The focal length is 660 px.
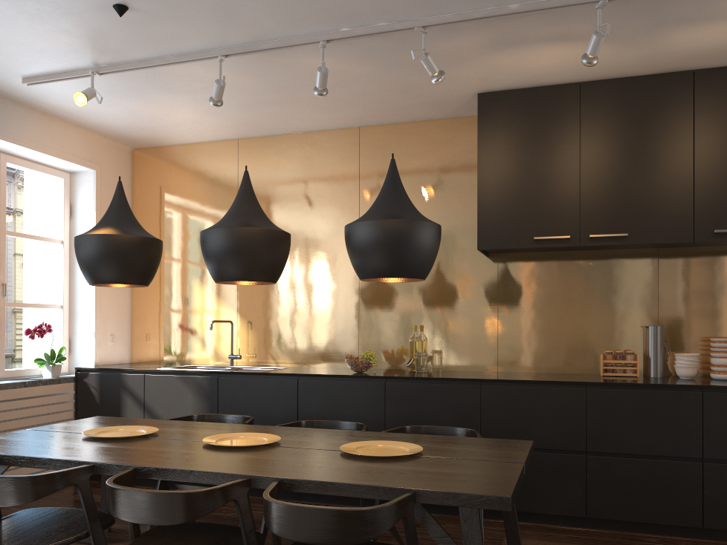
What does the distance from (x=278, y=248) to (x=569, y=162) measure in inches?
88.8

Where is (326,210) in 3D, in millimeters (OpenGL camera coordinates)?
(-294, 492, -5297)

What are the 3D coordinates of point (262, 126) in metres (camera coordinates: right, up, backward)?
(-0.79, 1.14, -5.27)

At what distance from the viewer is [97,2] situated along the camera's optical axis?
3.30 meters

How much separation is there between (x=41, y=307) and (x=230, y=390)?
5.75 feet

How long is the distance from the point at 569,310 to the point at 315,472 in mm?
2861

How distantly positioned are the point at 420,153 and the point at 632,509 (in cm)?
288

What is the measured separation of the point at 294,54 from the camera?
12.8ft

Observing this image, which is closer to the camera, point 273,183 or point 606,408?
point 606,408

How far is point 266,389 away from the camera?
4.57 m

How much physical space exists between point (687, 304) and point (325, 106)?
9.31 feet

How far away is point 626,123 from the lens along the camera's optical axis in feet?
13.8

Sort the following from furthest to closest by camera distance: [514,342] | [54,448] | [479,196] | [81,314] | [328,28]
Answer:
[81,314], [514,342], [479,196], [328,28], [54,448]

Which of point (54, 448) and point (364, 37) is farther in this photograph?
point (364, 37)

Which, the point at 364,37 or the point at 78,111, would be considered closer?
the point at 364,37

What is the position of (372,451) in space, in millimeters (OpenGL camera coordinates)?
(37, -764, -2751)

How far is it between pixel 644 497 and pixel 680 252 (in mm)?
1686

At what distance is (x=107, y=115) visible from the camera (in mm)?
5000

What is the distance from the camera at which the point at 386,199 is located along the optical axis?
275 cm

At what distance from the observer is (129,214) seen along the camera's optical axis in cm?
323

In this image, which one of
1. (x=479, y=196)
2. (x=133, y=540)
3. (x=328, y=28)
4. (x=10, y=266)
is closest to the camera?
(x=133, y=540)

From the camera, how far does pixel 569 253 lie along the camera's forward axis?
4692mm

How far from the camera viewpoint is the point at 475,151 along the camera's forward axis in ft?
16.3
